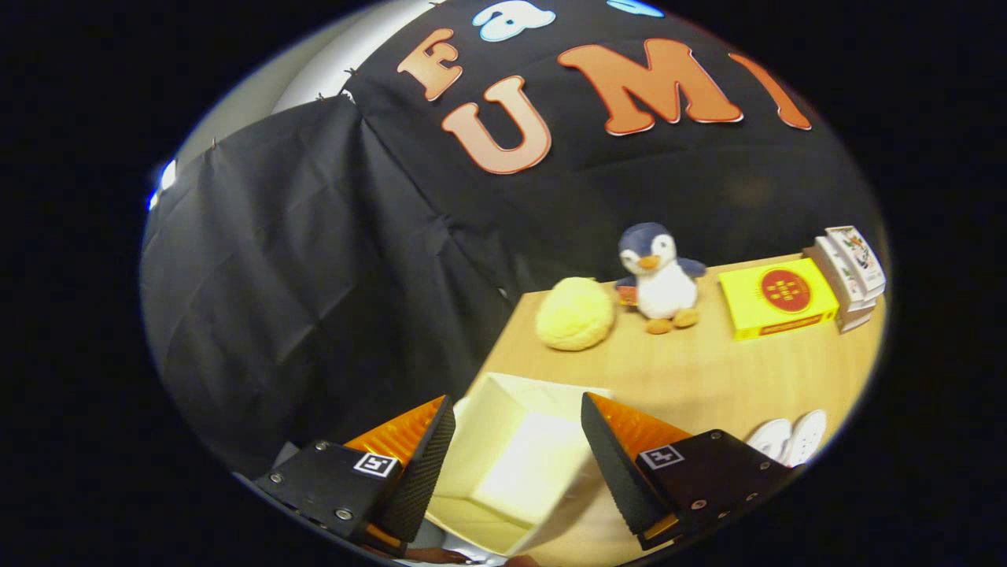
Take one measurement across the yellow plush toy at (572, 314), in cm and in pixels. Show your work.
Physical span ≈ 14.5 cm
Edges: (537, 314), (614, 314)
Apparent span = 614 - 537 = 77 px
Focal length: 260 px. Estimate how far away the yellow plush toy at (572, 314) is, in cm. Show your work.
Depth = focal length · physical span / apparent span = 260 · 14.5 / 77 = 49.0 cm
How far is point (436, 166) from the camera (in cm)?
78.9
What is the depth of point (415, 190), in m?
0.871
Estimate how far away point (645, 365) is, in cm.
39.3
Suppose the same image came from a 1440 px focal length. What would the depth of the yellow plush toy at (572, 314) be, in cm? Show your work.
Depth = focal length · physical span / apparent span = 1440 · 14.5 / 77 = 271.2 cm
